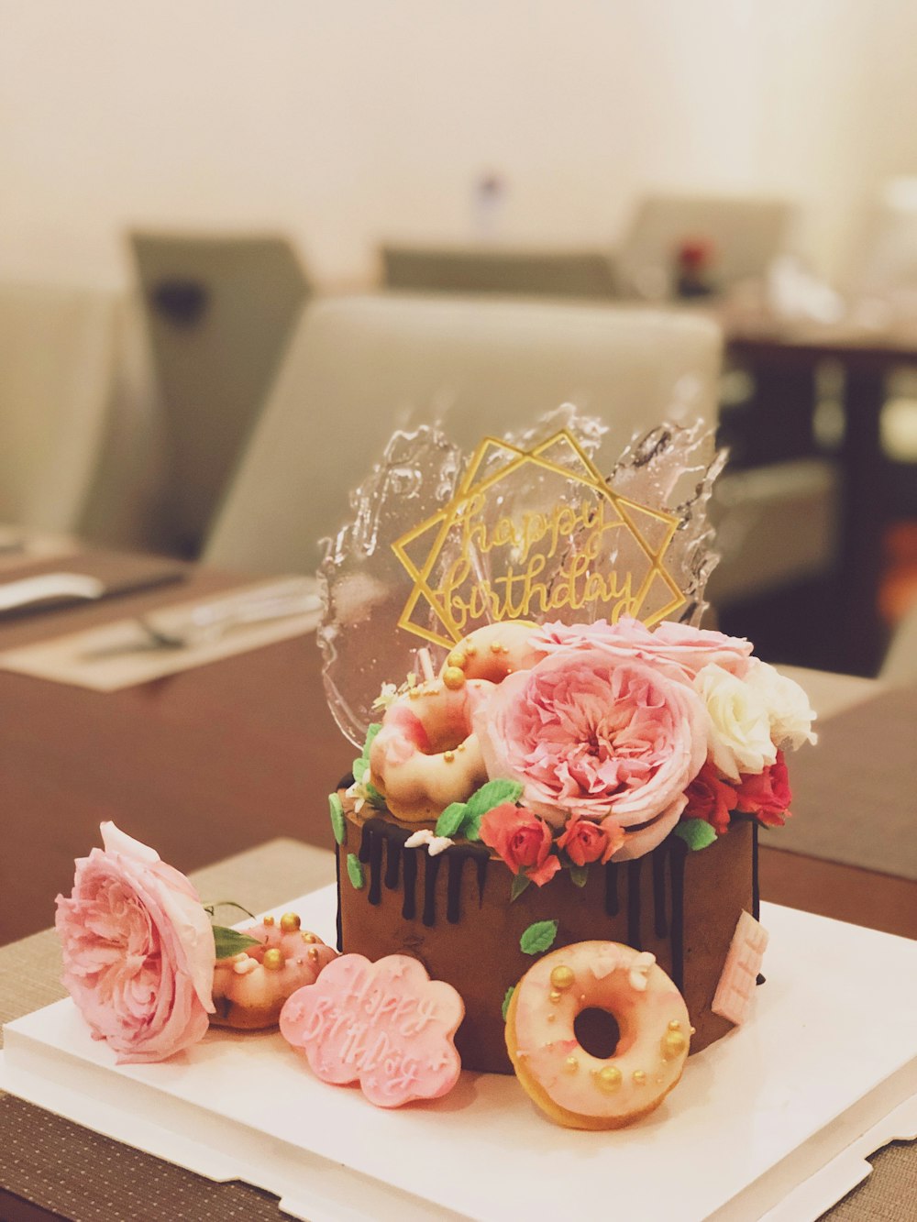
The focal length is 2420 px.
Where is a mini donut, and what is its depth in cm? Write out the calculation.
Location: (570, 1062)
Edges: (585, 942), (609, 1128)
Size in pixels = √((609 - 585)² + (1128 - 942)²) = 188 px
Actual size ≈ 6.5 cm
Depth = focal length · actual size / size in pixels = 2420 · 6.5 / 188 = 83.7 cm
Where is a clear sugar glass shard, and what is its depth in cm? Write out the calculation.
Location: (509, 547)
Edges: (325, 610), (722, 463)
Size in pixels = √((722 - 325)² + (610 - 463)²) = 423 px
Actual size ≈ 18.1 cm
Depth = focal length · actual size / size in pixels = 2420 · 18.1 / 423 = 103.6 cm
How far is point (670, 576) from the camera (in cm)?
101.6
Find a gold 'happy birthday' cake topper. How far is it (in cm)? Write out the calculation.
Location: (535, 546)
Edges: (399, 556), (673, 536)
Size in pixels = √((673 - 399)² + (556 - 536)²) = 275 px
Actual size ≈ 11.5 cm
Depth = focal length · actual size / size in pixels = 2420 · 11.5 / 275 = 101.2 cm
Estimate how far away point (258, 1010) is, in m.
0.899
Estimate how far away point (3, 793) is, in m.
1.288
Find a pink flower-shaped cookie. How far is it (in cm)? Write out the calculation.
Location: (378, 1028)
Edges: (288, 1001), (457, 1052)
Size in pixels = √((457 - 288)² + (1052 - 1001)²) = 177 px
Actual size ≈ 6.3 cm
Depth = focal length · actual size / size in pixels = 2420 · 6.3 / 177 = 86.1 cm
